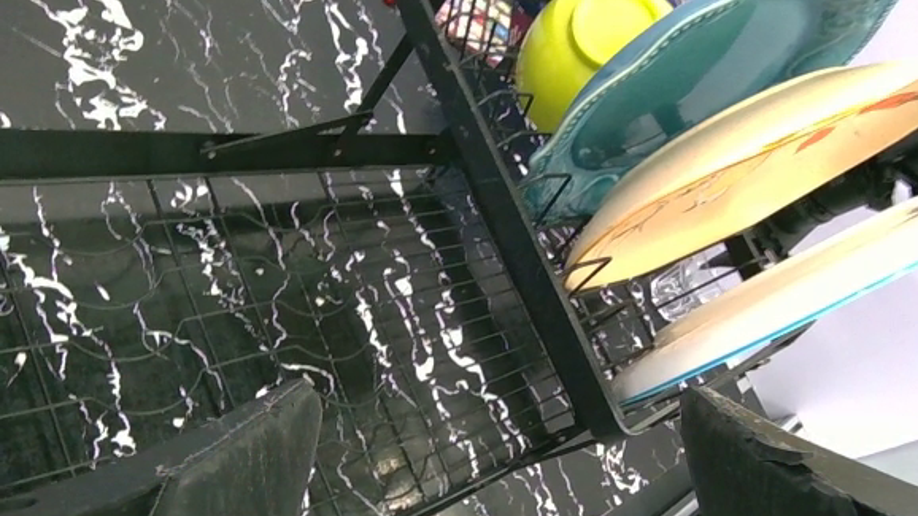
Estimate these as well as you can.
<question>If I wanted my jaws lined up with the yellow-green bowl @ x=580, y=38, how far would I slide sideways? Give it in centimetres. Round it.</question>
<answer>About 4 cm right, I think.</answer>
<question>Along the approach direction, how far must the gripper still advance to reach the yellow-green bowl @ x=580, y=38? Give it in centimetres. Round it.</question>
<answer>Around 25 cm to go.</answer>
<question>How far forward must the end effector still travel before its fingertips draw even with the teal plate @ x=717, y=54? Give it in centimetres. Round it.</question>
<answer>22 cm forward.</answer>
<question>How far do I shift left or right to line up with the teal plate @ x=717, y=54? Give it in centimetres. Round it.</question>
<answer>Close to 10 cm right.</answer>
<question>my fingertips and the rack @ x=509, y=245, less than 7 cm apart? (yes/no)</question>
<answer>no</answer>
